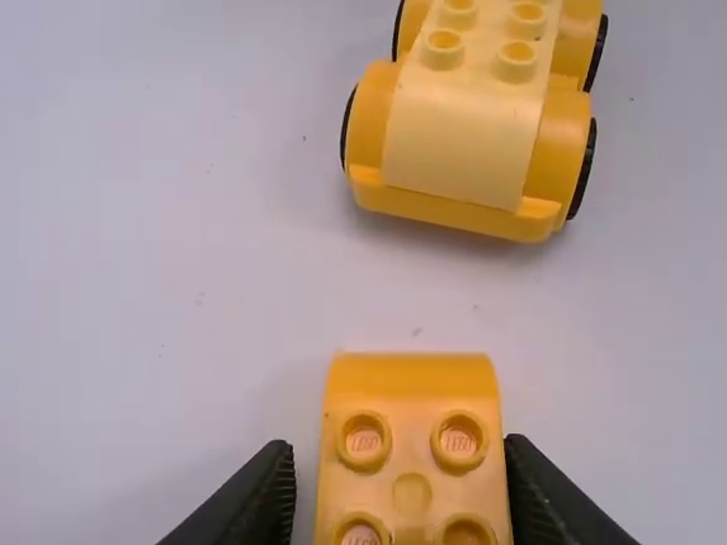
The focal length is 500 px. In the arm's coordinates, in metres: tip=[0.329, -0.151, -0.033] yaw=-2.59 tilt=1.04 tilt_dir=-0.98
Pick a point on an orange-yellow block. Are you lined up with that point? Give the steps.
Orange-yellow block: at (412, 494)
Going straight down, the gripper lands at: (397, 465)
Error right in the image: about 0.004 m
Error up in the image: about -0.007 m
Image right, in the arm's axes = (cos(yaw), sin(yaw)) = (cos(-2.59), sin(-2.59)) = (-0.852, -0.524)
Image up, in the arm's axes = (-sin(yaw), cos(yaw)) = (0.524, -0.852)
Move = error right * image right + error up * image up = 0.004 * (-0.852, -0.524) + (-0.007) * (0.524, -0.852) = (-0.007, 0.004) m
Goal = tip + move = (0.329, -0.151) + (-0.007, 0.004) = (0.322, -0.147) m
Distance to move = sqrt((-0.007)^2 + 0.004^2) = 0.008 m
Lined up (within 0.02 m)? 0.008 < 0.02, so yes
